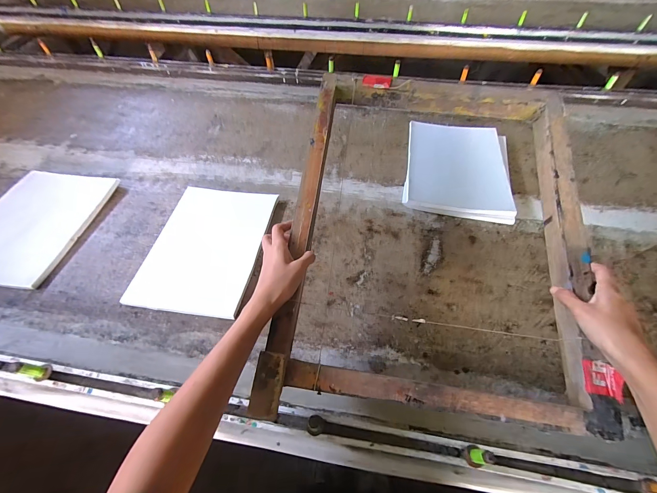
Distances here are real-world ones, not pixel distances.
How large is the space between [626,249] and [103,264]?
96.9 cm

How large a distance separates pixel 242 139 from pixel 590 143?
86.7 cm

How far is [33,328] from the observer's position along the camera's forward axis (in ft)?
1.53

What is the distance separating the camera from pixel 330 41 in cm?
111.5

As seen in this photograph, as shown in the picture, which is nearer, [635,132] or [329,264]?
[329,264]

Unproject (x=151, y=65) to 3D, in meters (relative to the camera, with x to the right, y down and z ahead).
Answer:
(-0.563, -0.576, 0.925)

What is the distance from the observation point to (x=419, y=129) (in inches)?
27.46

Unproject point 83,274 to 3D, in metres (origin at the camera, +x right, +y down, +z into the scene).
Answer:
(-0.446, 0.051, 0.530)

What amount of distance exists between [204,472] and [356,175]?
1137 mm

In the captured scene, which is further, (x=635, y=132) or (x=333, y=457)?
(x=635, y=132)

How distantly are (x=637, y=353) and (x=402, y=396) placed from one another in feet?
0.78

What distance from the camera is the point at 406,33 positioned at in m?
1.06

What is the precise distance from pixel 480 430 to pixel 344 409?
0.590 feet

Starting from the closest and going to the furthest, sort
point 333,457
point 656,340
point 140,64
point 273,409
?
point 273,409 → point 333,457 → point 656,340 → point 140,64

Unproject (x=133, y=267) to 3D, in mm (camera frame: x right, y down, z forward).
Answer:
(-357, 38, 534)

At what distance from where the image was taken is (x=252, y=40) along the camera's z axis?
1.16 m

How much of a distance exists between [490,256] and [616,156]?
1.525 ft

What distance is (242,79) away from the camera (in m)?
0.89

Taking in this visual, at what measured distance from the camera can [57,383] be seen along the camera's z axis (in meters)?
0.40

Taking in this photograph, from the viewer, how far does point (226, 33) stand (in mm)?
1150

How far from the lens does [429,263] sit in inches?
20.96

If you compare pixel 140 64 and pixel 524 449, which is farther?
pixel 140 64

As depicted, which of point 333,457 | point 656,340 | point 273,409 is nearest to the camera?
point 273,409
